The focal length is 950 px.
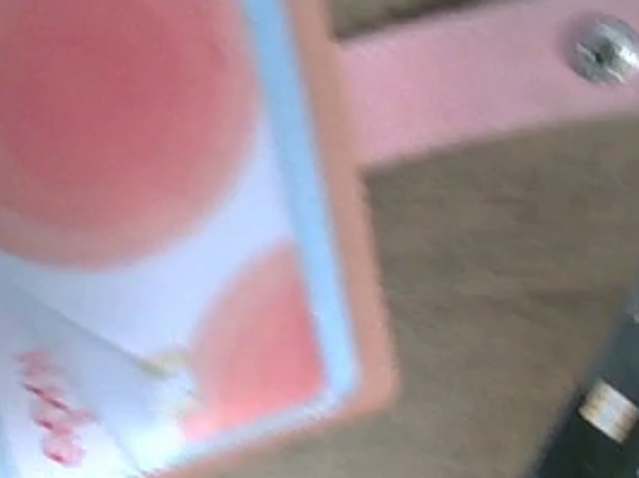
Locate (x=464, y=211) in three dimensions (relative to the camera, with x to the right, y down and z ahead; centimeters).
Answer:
(2.6, -0.5, 18.4)

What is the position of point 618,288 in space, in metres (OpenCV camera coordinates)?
(0.060, 0.011, 0.204)

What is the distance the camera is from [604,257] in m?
0.201

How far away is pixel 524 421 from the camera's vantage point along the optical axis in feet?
0.642

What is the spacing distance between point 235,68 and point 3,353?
56 millimetres

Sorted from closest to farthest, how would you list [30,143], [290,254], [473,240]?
[30,143], [290,254], [473,240]

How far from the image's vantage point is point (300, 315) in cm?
15.9

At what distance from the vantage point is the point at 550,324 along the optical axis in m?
0.196

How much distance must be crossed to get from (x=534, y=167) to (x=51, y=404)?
10.3 centimetres

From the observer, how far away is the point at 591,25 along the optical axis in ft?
0.538

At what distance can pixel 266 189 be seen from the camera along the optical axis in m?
0.154

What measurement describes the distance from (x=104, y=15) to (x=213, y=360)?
56mm

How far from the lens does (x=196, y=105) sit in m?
0.148

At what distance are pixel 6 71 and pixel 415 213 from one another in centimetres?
7.9

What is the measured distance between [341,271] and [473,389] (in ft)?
0.145

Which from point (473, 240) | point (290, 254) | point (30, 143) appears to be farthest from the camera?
point (473, 240)

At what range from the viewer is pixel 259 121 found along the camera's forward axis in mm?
153

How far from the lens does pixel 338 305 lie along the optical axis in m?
0.163

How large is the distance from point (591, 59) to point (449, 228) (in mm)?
37

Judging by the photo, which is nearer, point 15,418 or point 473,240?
point 15,418

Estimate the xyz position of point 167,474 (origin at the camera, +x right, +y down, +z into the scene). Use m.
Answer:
(-0.025, 0.039, 0.152)

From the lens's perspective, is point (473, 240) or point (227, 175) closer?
point (227, 175)

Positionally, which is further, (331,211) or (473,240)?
(473,240)
